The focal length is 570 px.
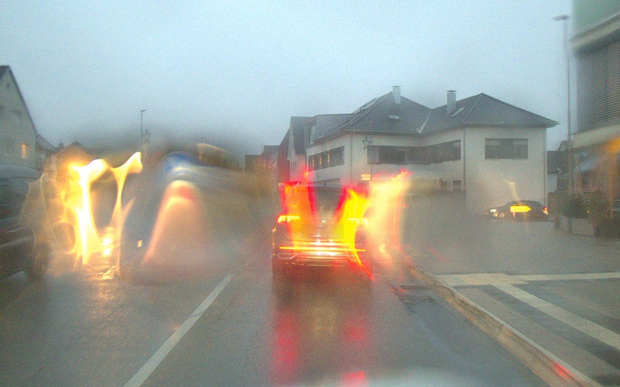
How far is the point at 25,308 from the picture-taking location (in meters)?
7.53

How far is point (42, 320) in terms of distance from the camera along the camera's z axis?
6.79 meters

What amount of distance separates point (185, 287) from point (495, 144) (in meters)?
44.3

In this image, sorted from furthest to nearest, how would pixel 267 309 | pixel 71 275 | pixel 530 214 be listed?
pixel 530 214 > pixel 71 275 > pixel 267 309

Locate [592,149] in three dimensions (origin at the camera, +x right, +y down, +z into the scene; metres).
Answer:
(9.43, -1.41, 18.86)

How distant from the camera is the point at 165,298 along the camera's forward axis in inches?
317

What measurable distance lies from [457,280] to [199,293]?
13.1 ft

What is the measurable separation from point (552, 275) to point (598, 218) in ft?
33.7

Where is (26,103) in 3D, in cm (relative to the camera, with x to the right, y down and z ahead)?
(-2713, -828, 5588)

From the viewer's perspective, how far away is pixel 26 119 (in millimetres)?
56280

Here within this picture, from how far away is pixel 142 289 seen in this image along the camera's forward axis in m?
8.81

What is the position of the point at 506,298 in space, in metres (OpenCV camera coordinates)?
(2.55, 1.30, 7.39)

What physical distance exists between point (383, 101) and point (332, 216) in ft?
178

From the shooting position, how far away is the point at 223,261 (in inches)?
440

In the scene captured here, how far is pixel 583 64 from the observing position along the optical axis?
19158 millimetres

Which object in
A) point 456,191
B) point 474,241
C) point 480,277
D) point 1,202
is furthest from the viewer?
point 456,191

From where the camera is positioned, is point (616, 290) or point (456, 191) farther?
point (456, 191)

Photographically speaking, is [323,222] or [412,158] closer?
[323,222]

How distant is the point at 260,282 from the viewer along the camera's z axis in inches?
373

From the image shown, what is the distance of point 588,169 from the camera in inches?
859

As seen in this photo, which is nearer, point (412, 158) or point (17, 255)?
point (17, 255)

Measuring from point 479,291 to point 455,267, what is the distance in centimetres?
260

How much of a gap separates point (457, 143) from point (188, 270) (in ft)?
141
